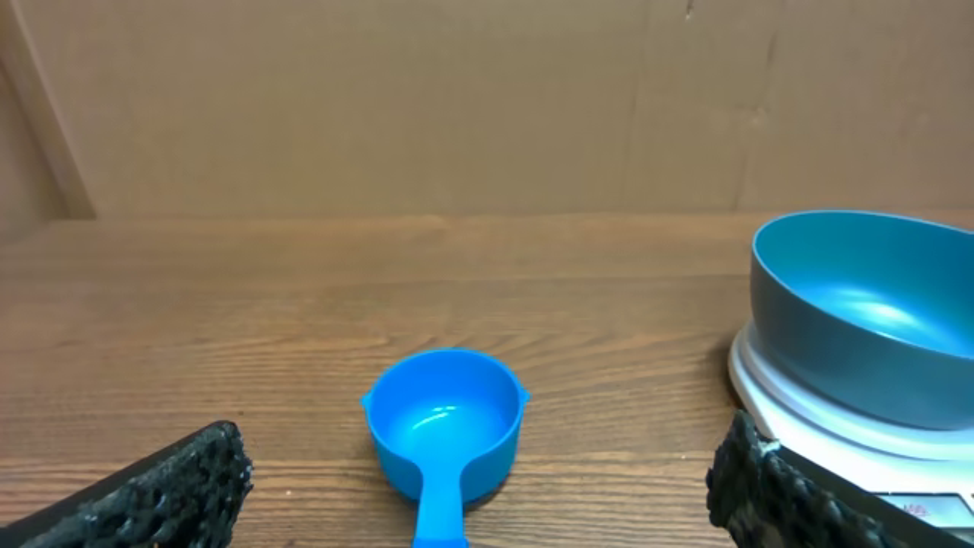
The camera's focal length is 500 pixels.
Laterally, the bowl at pixel (874, 311) lies away from the gripper tips by 27.4 cm right.
To be level with the bowl at pixel (874, 311), the gripper must still advance 23.1 cm.
To be in line with the scoop at pixel (443, 426), the fingertips should slide 2.8 cm left.
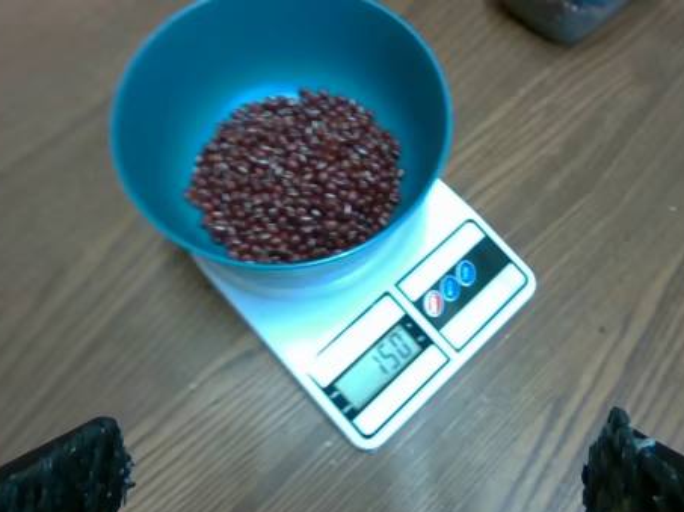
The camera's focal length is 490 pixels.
Laterally, the scale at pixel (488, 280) lies away from the gripper tips by 7.6 cm right.
To be level with the bowl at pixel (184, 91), the gripper must still advance 22.7 cm.
To be in line with the display, the fingertips should slide 1.6 cm right.
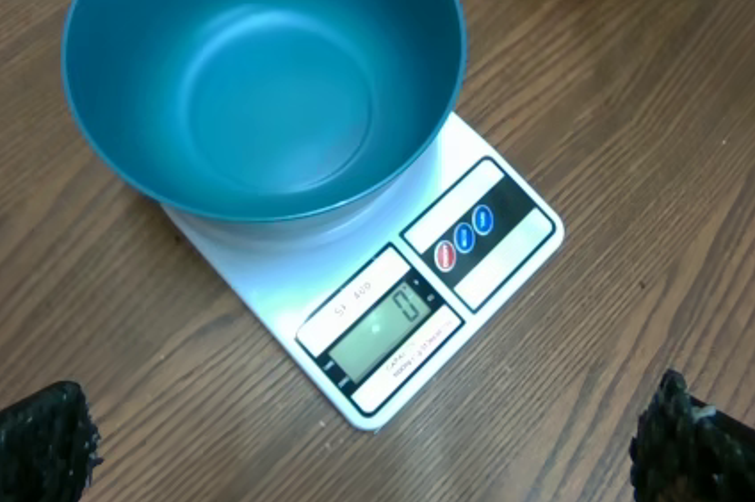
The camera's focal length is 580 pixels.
Laterally, the scale at pixel (490, 228) lies away from the gripper tips by 6.0 cm right.
To be level with the scale at pixel (490, 228), the gripper must still advance 19.8 cm.
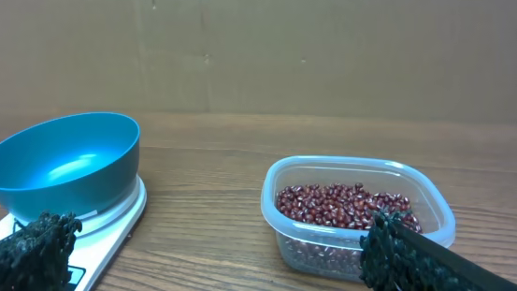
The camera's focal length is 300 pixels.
Laterally, the beans at pixel (343, 206) lie away from the gripper tips by 11.8 cm right.
To be level with the beans at pixel (343, 206), the gripper must still advance 16.5 cm.
